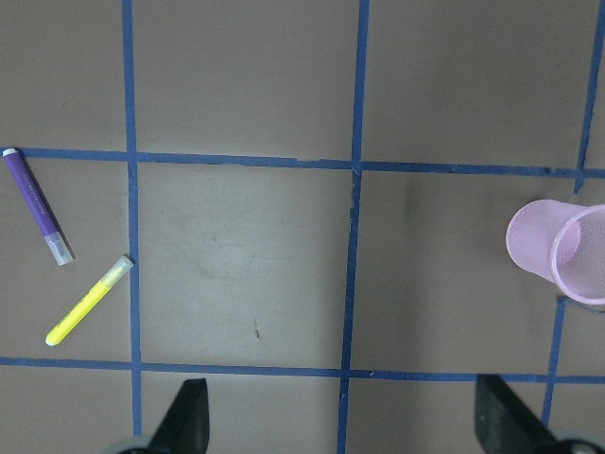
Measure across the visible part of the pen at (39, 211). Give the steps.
Physical size: about 13.2 cm
Edges: (8, 149), (66, 262)
Apparent size = sqrt((66 - 8)^2 + (262 - 149)^2) = 127 px
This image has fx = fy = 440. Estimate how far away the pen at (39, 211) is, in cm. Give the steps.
Depth = focal length * physical size / apparent size = 440 * 13.2 / 127 = 45.7 cm
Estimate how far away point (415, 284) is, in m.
0.492
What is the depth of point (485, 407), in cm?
13.7
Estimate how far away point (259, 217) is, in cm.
48.0
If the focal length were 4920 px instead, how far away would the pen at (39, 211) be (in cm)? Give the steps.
Depth = focal length * physical size / apparent size = 4920 * 13.2 / 127 = 511.4 cm
